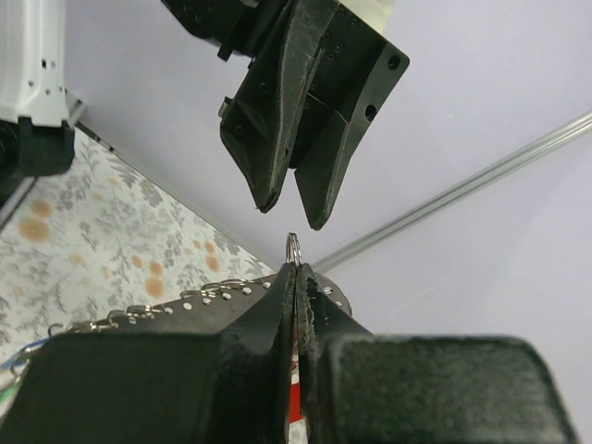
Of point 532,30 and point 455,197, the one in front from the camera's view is point 532,30.
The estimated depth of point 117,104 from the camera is twenty-eight inches.
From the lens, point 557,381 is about twenty-four inches away.
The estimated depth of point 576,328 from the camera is twenty-five inches.
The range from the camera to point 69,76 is twenty-seven inches.
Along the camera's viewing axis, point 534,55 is twenty-nine inches out.
